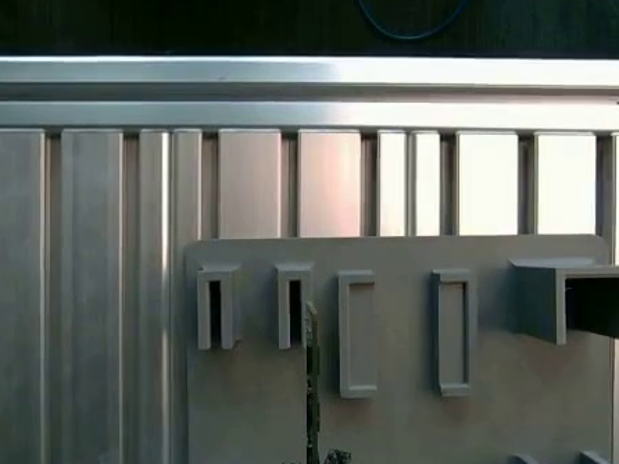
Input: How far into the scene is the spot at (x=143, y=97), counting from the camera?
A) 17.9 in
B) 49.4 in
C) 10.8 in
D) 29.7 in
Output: C) 10.8 in
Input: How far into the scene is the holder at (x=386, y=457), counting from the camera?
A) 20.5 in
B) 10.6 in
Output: B) 10.6 in
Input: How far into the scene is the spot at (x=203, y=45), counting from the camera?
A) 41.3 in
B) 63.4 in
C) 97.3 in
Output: A) 41.3 in
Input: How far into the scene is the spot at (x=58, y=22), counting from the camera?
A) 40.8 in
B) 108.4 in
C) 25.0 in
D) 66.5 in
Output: A) 40.8 in
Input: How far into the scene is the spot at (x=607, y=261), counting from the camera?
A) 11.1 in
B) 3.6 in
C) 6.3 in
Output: A) 11.1 in
